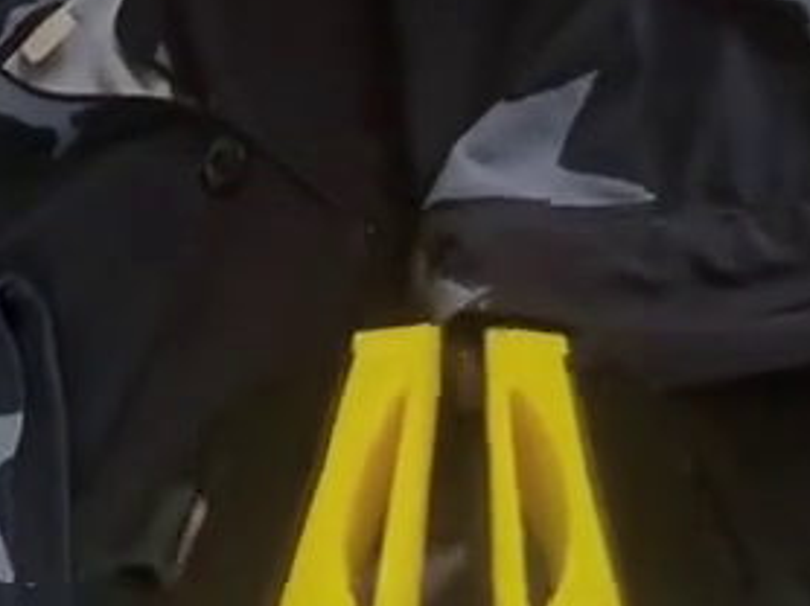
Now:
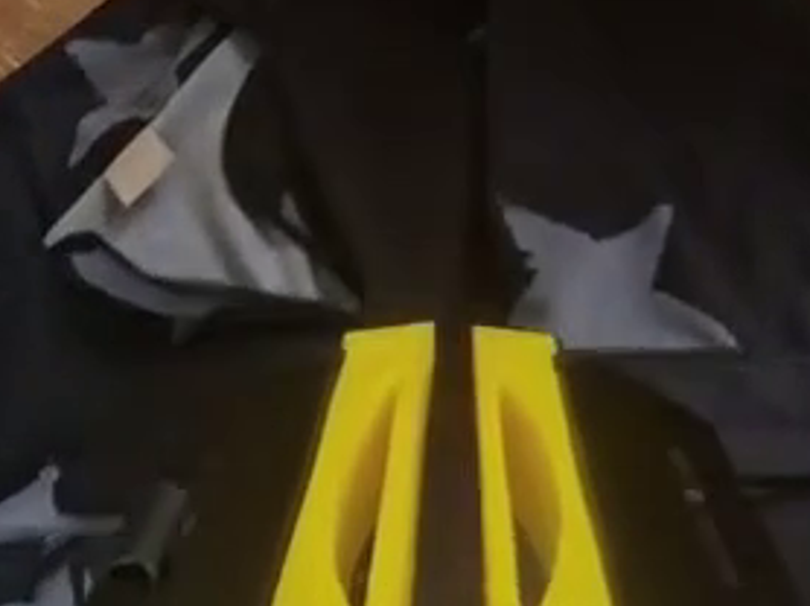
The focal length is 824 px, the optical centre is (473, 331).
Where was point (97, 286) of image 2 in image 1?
out of view
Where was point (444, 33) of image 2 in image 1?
out of view
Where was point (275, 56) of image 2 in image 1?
out of view
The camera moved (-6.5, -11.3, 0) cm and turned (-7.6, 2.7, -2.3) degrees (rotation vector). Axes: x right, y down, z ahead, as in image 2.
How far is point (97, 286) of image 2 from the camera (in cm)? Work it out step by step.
Match in image 1: out of view, so can't triangulate
Estimated depth ≈ 24.9 cm
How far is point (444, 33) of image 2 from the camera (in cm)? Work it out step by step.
Match in image 1: out of view, so can't triangulate
Estimated depth ≈ 28.0 cm
